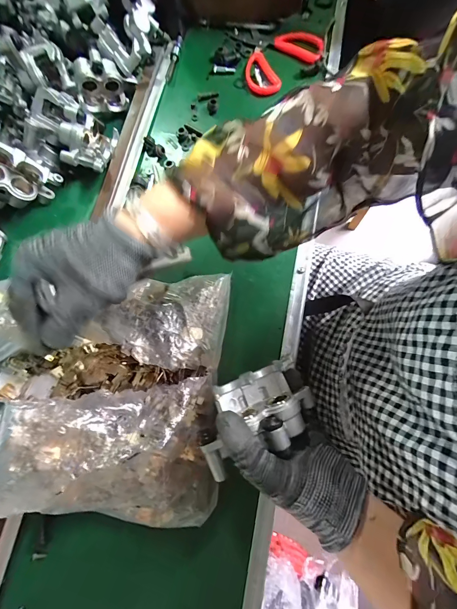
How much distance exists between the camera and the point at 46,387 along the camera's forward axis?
34.3cm

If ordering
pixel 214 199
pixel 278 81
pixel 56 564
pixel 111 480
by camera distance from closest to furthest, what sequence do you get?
pixel 214 199 < pixel 111 480 < pixel 56 564 < pixel 278 81

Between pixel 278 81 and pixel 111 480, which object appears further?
pixel 278 81

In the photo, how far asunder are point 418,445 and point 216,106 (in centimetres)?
50.3

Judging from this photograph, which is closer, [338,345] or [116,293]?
[116,293]

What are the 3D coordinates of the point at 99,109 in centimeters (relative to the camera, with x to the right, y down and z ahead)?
(-20.1, -30.3, 44.1)

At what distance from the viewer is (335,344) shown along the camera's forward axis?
397 mm

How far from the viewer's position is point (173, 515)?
0.284 m

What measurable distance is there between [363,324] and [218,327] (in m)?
0.173

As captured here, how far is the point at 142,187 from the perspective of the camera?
410 millimetres

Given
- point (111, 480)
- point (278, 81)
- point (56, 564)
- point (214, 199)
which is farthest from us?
point (278, 81)

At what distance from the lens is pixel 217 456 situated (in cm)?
24.7

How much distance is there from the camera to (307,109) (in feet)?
0.659

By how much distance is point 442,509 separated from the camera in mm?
189

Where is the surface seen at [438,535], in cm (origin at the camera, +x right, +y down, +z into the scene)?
(12.3, 13.6, 16.6)

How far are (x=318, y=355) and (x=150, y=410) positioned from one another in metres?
0.252

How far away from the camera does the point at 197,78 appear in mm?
475

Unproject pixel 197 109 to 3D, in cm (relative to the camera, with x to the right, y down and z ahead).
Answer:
(-5.0, -31.2, 45.3)

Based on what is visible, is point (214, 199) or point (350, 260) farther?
point (350, 260)

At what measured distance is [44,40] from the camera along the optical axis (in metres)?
0.429

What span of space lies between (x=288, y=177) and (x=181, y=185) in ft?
0.265

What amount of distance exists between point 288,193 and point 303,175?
17mm

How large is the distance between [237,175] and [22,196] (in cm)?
33.1
